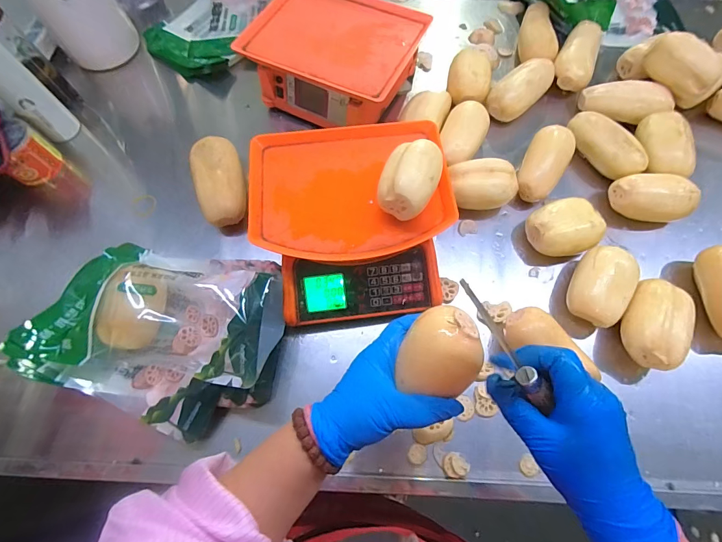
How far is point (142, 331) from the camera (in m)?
0.452
